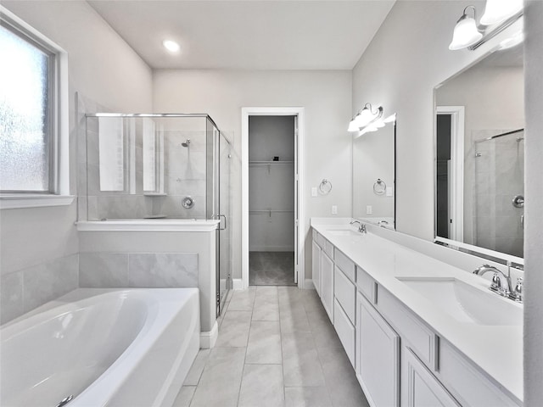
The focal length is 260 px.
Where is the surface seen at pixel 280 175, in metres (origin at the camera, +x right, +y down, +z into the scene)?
(0.19, -0.60, 5.44)

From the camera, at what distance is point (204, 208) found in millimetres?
2279

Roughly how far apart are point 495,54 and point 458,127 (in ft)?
1.18

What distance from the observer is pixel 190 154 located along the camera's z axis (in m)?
2.36

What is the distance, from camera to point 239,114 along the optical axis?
10.8ft

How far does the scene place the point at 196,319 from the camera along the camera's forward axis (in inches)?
77.9

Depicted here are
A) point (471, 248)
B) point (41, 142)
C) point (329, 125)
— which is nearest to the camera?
point (471, 248)

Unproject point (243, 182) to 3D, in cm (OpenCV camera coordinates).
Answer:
(-36, -26, 329)

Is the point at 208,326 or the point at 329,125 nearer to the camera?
the point at 208,326

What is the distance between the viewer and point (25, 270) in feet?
5.17

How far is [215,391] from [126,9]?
121 inches

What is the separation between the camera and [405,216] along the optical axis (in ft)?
6.80

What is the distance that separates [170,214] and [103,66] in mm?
1476

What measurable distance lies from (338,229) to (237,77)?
2.28 metres

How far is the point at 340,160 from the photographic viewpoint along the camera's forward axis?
131 inches

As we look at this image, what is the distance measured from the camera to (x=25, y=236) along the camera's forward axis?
158 centimetres

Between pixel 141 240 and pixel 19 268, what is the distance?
70 centimetres

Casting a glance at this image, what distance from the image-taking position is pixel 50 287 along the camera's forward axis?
1.76 metres

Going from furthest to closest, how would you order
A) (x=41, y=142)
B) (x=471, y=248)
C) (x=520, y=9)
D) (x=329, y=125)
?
(x=329, y=125), (x=41, y=142), (x=471, y=248), (x=520, y=9)

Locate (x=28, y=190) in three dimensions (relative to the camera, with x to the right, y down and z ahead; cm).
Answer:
(-155, -8, 165)

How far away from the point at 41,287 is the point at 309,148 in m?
2.85

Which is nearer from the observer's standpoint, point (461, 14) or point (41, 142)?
point (461, 14)

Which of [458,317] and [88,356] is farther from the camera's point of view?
[88,356]
